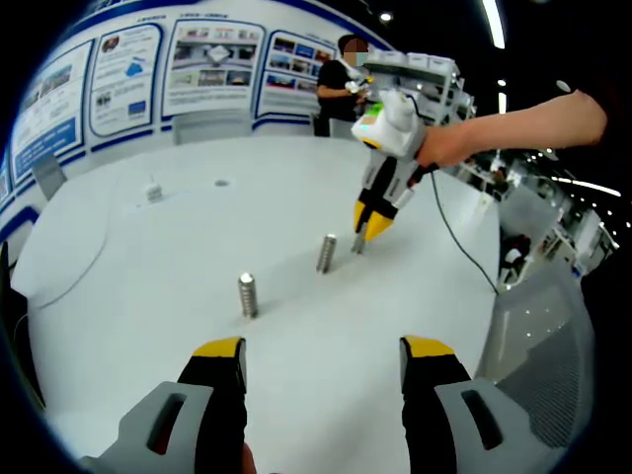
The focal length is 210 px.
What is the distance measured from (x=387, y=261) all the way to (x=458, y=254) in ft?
0.689

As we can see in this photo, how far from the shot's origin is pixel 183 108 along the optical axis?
1.312m

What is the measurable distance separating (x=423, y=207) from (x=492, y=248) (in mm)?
255

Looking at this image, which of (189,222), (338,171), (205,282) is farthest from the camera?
(338,171)

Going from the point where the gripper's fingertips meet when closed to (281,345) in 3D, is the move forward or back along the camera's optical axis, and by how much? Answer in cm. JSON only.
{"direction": "forward", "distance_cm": 7.0}

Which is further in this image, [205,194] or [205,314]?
[205,194]

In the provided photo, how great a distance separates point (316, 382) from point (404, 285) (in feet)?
0.620

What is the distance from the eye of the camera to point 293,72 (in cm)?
177.7

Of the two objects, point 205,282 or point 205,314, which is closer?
point 205,314

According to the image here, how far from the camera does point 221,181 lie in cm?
45.5

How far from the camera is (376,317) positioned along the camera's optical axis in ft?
0.765

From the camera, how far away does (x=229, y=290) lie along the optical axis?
0.224m

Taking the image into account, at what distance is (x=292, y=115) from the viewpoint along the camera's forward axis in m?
2.142

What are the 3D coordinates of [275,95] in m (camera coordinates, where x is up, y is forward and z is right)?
(1.592, 1.842, -0.488)

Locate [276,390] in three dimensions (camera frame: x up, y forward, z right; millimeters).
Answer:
(-130, 147, -38)

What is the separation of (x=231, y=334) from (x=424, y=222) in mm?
482

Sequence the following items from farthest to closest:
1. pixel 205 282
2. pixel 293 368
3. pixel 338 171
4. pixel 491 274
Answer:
pixel 338 171, pixel 491 274, pixel 205 282, pixel 293 368

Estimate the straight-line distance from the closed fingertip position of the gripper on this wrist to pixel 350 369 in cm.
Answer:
9.3

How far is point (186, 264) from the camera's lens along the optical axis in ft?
0.781

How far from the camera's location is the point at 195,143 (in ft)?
2.492

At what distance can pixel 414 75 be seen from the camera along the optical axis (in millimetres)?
1819

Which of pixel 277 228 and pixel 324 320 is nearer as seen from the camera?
pixel 324 320

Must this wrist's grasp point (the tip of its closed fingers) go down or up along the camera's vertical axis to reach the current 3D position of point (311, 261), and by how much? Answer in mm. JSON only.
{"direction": "up", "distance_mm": 31}

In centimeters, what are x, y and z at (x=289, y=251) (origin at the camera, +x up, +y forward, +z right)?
(-1.4, 30.3, -4.4)

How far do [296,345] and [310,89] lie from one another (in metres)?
2.690

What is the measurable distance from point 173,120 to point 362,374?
1097 mm

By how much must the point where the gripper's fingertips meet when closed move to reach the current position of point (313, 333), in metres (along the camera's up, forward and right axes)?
(-0.037, 0.088, -0.010)
